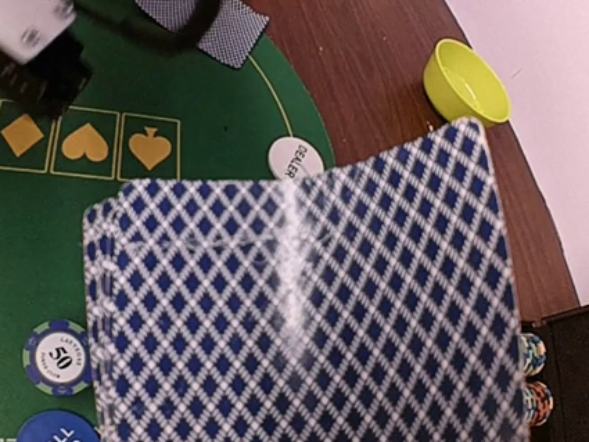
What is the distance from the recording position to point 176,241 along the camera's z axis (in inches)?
2.72

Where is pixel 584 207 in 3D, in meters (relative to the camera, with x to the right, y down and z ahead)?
(0.352, -0.019, 0.499)

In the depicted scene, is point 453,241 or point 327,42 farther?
point 327,42

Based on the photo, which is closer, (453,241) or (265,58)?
(453,241)

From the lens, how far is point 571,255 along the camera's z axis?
1.678 ft

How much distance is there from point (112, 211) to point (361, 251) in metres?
0.038

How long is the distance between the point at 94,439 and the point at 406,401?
0.221m

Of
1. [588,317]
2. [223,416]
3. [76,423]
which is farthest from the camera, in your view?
[588,317]

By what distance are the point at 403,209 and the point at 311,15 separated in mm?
458

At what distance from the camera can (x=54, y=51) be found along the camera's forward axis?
0.157 meters

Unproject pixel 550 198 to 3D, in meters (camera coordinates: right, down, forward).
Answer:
(0.326, -0.030, 0.538)

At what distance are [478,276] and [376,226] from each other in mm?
17

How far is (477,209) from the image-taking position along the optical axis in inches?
2.47

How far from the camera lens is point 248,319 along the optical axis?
0.066 meters

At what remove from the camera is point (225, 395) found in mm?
61

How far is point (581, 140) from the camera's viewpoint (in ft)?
1.649

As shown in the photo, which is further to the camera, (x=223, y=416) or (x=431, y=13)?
(x=431, y=13)

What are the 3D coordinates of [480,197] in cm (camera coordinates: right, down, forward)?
(2.6, -0.3, 6.3)

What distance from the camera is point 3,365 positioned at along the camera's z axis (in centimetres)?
21.4

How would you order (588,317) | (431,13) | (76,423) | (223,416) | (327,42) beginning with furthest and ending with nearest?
1. (431,13)
2. (327,42)
3. (588,317)
4. (76,423)
5. (223,416)

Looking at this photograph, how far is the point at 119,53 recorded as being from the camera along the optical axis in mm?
336

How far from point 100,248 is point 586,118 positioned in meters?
0.593
